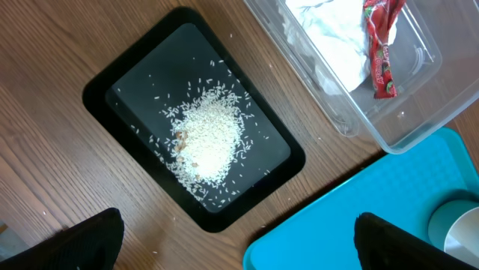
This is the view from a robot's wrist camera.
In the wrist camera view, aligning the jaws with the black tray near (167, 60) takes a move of 102 mm to the left and 18 mm up.
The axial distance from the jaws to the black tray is 280 mm.
